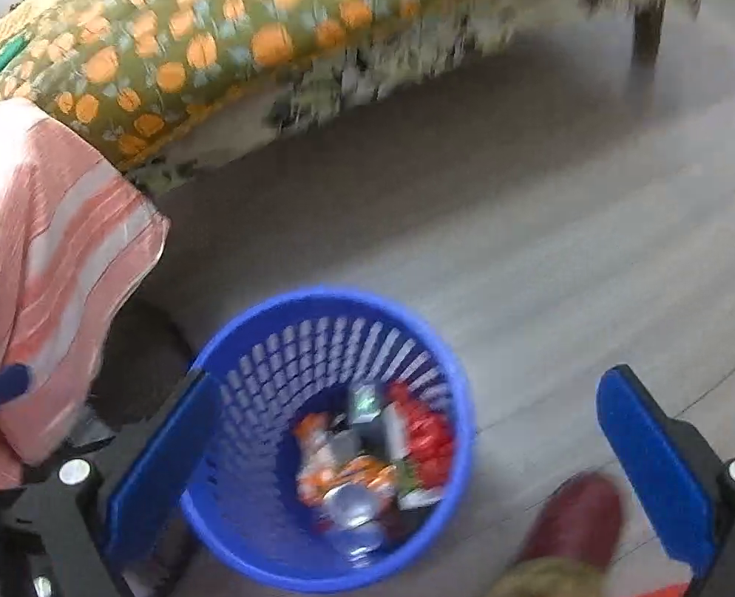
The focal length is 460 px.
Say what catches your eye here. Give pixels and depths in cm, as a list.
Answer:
- red bag [428,438]: 45.9 cm
- can [354,490]: 45.9 cm
- dark red slipper [568,523]: 41.0 cm

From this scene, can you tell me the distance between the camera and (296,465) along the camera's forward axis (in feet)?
1.725

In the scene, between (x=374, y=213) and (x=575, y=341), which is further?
(x=374, y=213)

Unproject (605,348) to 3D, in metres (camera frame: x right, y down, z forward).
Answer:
(0.315, 0.073, 0.548)

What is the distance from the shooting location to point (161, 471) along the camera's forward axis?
0.274ft

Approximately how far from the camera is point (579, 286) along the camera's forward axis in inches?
23.62

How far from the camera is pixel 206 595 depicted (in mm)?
522

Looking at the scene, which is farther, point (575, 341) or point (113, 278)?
point (575, 341)

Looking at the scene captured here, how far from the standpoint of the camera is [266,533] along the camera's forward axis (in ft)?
1.252

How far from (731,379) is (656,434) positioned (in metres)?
0.587

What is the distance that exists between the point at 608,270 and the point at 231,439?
54.7cm

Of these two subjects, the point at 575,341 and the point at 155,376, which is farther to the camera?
the point at 155,376

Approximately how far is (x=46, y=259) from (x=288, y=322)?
233 mm

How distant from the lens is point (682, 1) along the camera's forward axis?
645 millimetres

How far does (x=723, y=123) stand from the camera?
0.666 m

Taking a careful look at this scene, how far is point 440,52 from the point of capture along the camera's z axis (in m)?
0.641

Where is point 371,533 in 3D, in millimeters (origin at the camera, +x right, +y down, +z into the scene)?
(0, 256, 448)

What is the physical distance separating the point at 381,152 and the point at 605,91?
495mm
